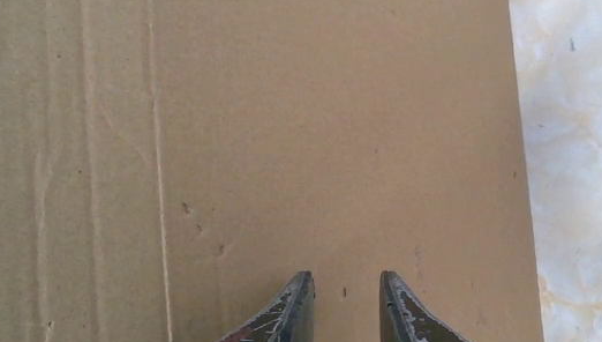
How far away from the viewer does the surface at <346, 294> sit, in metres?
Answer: 0.166 m from the camera.
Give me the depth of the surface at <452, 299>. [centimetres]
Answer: Somewhere near 19.4 cm.
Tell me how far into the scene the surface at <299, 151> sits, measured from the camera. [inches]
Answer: Maybe 6.6 in.
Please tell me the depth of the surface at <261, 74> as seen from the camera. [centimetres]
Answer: Looks like 16.1 cm.
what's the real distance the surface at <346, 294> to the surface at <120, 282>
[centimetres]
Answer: About 7.3 cm apart.
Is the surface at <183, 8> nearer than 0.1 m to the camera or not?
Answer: No.
